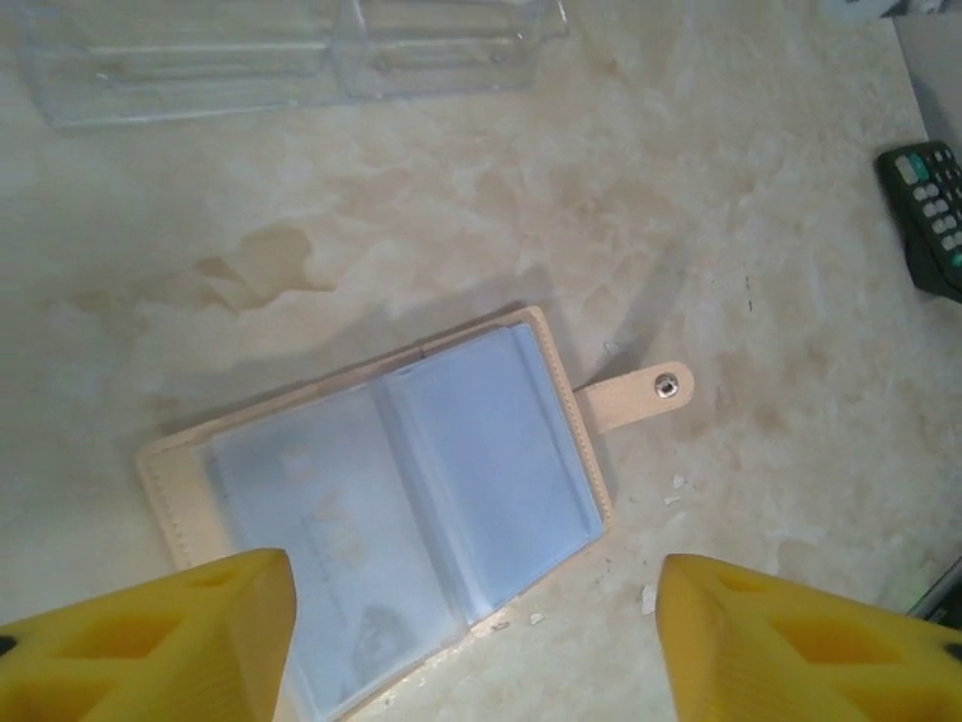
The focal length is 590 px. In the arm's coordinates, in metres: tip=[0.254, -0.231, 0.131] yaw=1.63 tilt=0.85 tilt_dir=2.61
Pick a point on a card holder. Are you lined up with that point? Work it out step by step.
Card holder: pixel (393, 513)
Going straight down, the gripper lands at: (281, 539)
Error right in the image ~ 0.038 m
Error up in the image ~ 0.008 m
Image right, in the arm's axes = (cos(yaw), sin(yaw)) = (cos(1.63), sin(1.63)) = (-0.059, 0.998)
Image up, in the arm's axes = (-sin(yaw), cos(yaw)) = (-0.998, -0.059)
Move = error right * image right + error up * image up = 0.038 * (-0.059, 0.998) + 0.008 * (-0.998, -0.059) = (-0.010, 0.037) m
Goal = tip + move = (0.254, -0.231) + (-0.010, 0.037) = (0.244, -0.194) m
Distance to move = sqrt((-0.010)**2 + 0.037**2) = 0.038 m
Lined up (within 0.02 m)? 0.038 >= 0.02, so no
